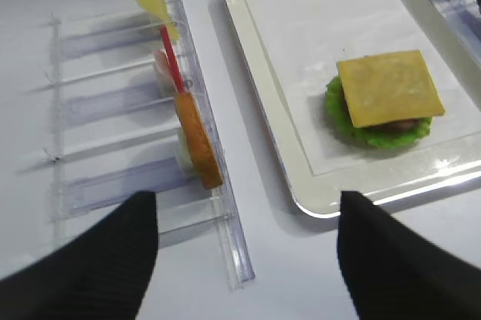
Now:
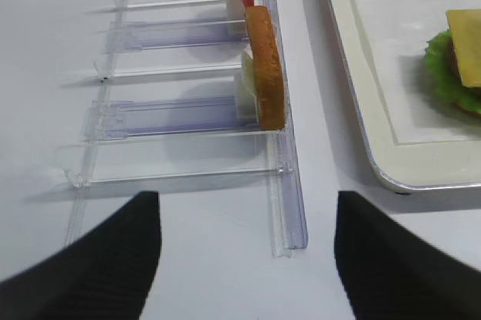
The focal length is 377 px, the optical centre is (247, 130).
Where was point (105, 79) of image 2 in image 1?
[57, 159]
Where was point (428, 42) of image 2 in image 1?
[327, 86]
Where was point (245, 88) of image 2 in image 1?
[184, 158]
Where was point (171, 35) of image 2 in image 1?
[110, 104]
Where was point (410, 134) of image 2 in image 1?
[322, 166]
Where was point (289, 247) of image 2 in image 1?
[242, 280]
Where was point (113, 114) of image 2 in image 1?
[71, 192]
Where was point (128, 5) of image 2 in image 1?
[63, 80]
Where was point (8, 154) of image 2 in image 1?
out of view
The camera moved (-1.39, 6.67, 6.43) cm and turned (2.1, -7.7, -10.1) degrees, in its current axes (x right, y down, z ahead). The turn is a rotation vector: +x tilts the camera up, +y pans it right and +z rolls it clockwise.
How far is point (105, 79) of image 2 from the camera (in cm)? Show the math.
In image 1: (57, 159)
Lens distortion: small
With the camera's turn undone = (57, 159) rotated by (-2.1, 7.7, 10.1) degrees = (113, 143)
Disparity in y = 143 - 79 = 64 px
Pixels from centre = 143 - 130 = 13 px
Depth = (focal length * move down - pixels from centre * move ahead) / disparity = (377 * 6.67 - 13 * 6.43) / 64 = (2514.59 - 83.59) / 64 = 2431 / 64 = 38.0 cm
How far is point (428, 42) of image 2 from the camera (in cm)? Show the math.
In image 1: (327, 86)
Lens distortion: small
With the camera's turn undone = (327, 86) rotated by (-2.1, 7.7, 10.1) degrees = (387, 118)
Disparity in y = 118 - 42 = 76 px
Pixels from centre = 118 - 130 = -12 px
Depth = (focal length * move down - pixels from centre * move ahead) / disparity = (377 * 6.67 - (-12) * 6.43) / 76 = (2514.59 - (-77.16)) / 76 = 2591.75 / 76 = 34.1 cm
